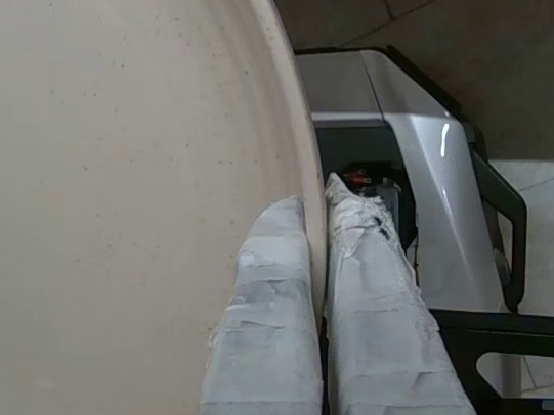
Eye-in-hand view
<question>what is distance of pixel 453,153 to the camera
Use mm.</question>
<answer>Pixel 453,153 appears at a camera distance of 829 mm.</answer>
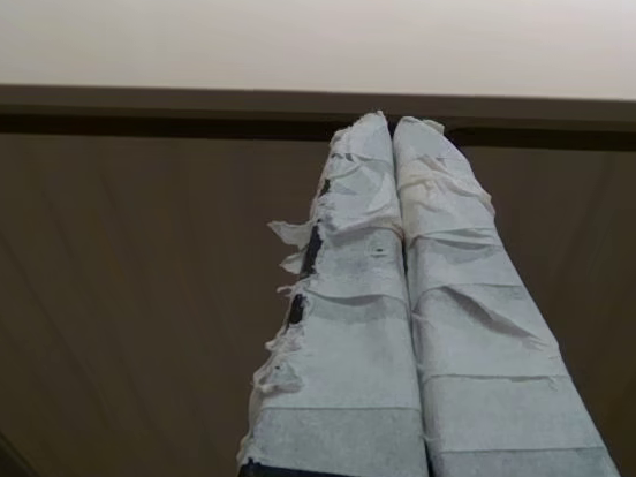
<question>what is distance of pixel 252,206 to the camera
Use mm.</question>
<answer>Pixel 252,206 appears at a camera distance of 473 mm.</answer>
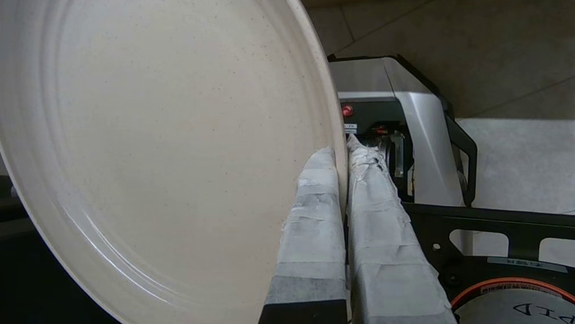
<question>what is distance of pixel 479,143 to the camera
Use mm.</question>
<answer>Pixel 479,143 appears at a camera distance of 1025 mm.</answer>
